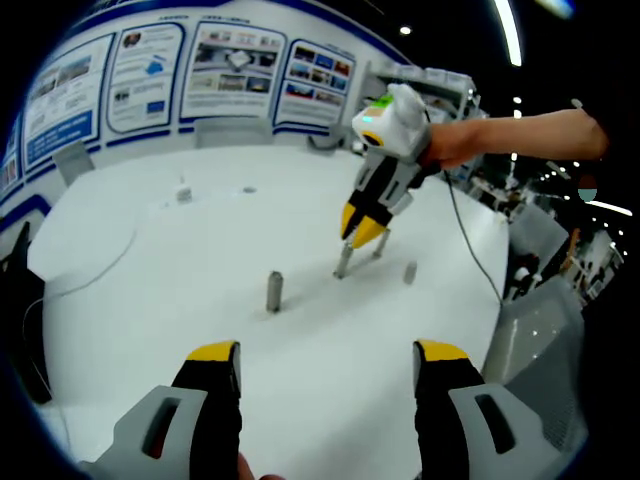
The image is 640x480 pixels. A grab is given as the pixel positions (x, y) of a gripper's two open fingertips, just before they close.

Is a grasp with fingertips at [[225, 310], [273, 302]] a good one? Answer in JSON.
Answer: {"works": false, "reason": "finger_hits_object"}

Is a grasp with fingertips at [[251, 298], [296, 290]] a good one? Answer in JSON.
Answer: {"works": true}

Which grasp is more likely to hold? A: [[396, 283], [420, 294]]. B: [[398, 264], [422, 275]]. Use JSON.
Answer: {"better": "B", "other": "misses"}

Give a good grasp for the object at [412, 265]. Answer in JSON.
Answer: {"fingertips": [[394, 265], [424, 278]]}

